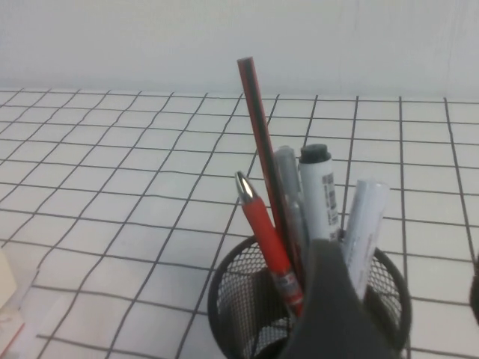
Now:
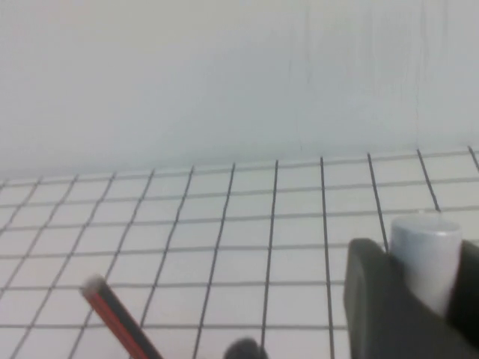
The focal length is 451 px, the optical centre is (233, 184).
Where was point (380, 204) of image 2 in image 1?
[402, 135]
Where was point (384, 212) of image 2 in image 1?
[404, 141]
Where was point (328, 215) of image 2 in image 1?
[356, 139]
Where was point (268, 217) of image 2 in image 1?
[302, 136]
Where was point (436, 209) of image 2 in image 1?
[451, 143]
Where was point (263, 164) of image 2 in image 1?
[304, 97]
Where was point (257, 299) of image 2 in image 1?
hidden
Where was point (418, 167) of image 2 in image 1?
[442, 110]
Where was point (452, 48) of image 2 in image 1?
out of view
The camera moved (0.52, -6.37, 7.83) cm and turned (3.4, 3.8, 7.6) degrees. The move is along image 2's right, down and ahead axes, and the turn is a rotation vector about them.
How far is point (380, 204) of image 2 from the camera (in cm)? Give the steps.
Match in image 1: (402, 135)
Lens distortion: small
Without the rotation = (402, 135) rotated by (-3.4, -3.8, -7.6) degrees = (362, 143)
Disparity in y = 143 - 204 = -61 px
Pixels from centre = 143 - 184 = -41 px
Depth = (focal length × move down - pixels from centre × move ahead) / disparity = (451 × (-6.37) - (-41) × 7.83) / (-61) = (-2872.87 - (-321.03)) / (-61) = -2551.84 / (-61) = 41.8 cm
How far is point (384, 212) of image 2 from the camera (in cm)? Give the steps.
Match in image 1: (404, 141)
Lens distortion: small
Without the rotation = (404, 141) rotated by (-3.4, -3.8, -7.6) degrees = (365, 149)
Disparity in y = 149 - 212 = -63 px
Pixels from centre = 149 - 184 = -35 px
Depth = (focal length × move down - pixels from centre × move ahead) / disparity = (451 × (-6.37) - (-35) × 7.83) / (-63) = (-2872.87 - (-274.05)) / (-63) = -2598.82 / (-63) = 41.3 cm
